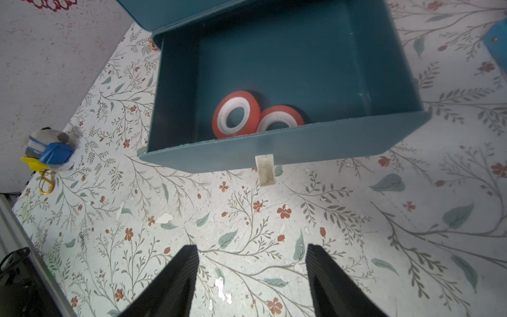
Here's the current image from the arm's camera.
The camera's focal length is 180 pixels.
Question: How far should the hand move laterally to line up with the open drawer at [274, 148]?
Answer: Right 1.5 centimeters

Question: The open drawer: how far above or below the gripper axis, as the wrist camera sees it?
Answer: Up 3.5 centimeters

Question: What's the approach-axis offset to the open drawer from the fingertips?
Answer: About 5.4 centimeters

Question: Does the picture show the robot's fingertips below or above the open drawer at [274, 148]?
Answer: Below

